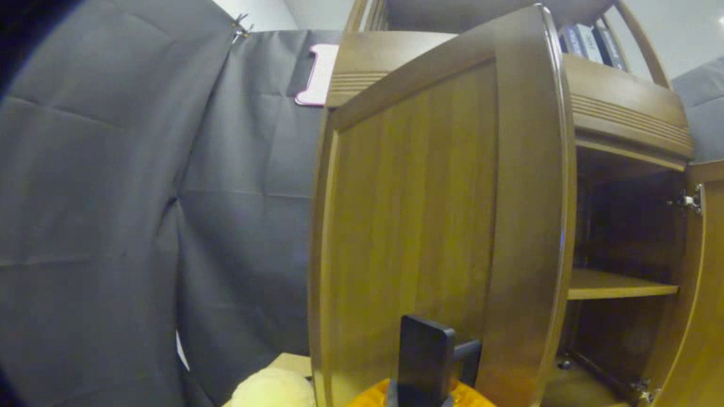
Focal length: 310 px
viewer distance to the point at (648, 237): 37.8 cm
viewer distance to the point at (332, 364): 33.0 cm
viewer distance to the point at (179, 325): 81.0 cm
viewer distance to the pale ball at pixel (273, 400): 42.7 cm
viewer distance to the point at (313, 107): 105.0 cm
